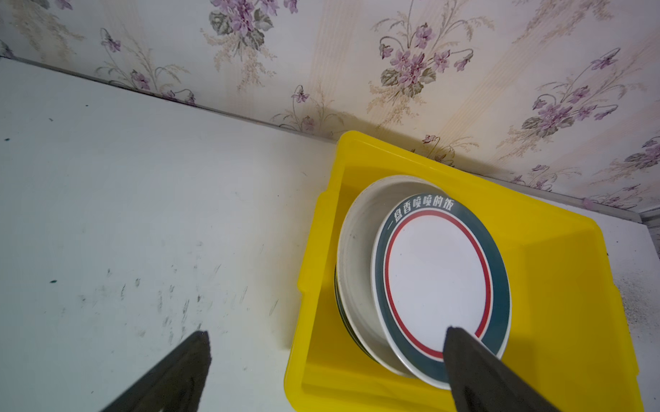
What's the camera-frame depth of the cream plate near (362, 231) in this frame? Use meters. 0.258 m.
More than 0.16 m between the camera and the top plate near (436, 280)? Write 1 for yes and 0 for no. 1
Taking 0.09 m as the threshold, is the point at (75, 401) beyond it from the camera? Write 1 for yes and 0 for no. 1
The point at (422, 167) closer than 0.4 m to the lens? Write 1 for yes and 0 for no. 1
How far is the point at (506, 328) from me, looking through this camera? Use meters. 0.264 m.
